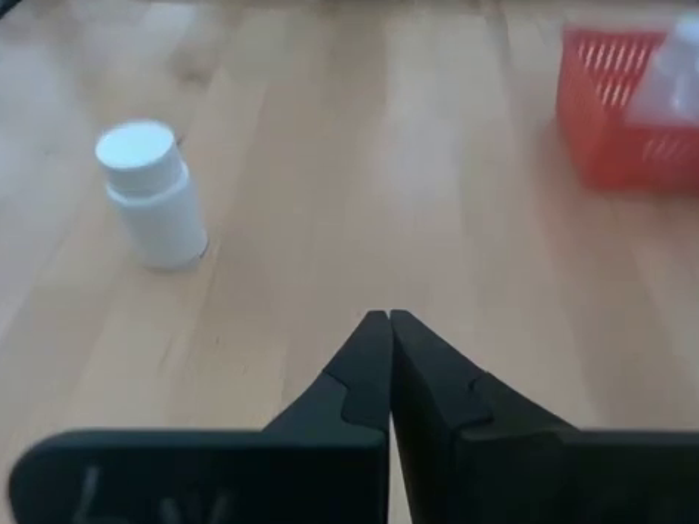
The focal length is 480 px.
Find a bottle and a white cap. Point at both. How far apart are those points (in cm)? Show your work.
Bottle: pixel (151, 190), depth ≈ 22.5 cm
White cap: pixel (138, 154), depth ≈ 21.9 cm
Offset across the image ≈ 1.6 cm
Depth offset = 22.5 - 21.9 = 0.6 cm
Straight-line distance = √(offset across the image² + depth offset²) = √(1.6² + 0.6²) = 1.7 cm
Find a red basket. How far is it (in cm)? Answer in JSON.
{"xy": [687, 160], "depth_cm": 27.8}
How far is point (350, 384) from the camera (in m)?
0.071
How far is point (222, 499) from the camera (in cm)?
3.7
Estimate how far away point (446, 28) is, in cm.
45.4
